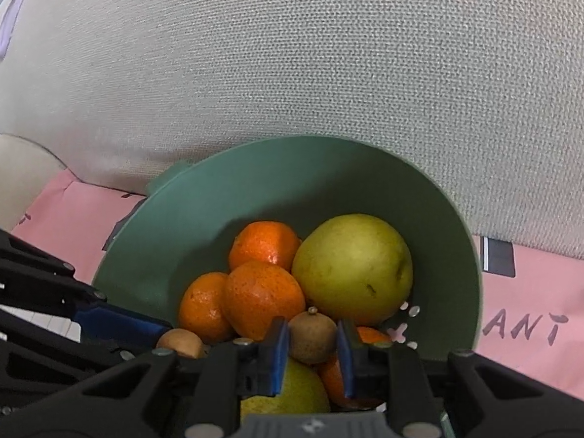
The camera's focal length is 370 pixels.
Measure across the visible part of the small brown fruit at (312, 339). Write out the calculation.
Physical size: about 2.7 cm
Endpoints: (312, 306), (313, 364)
Size in pixels = sqrt((313 - 312)^2 + (364 - 306)^2) = 58 px
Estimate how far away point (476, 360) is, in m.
0.09
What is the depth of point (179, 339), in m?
0.17
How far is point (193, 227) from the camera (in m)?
0.23
